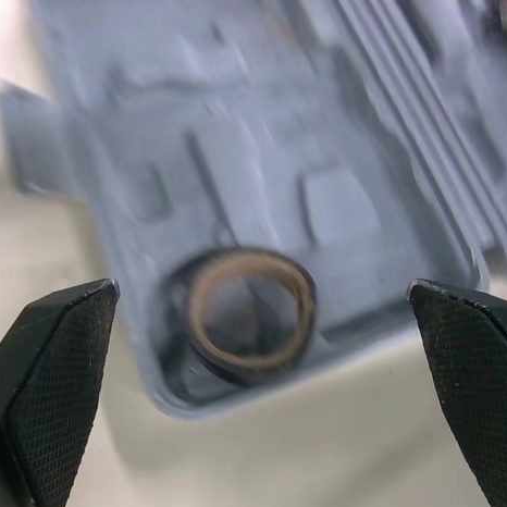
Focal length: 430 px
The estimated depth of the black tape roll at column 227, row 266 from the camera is 13.6 cm.
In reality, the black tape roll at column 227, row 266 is 3.8 cm wide.
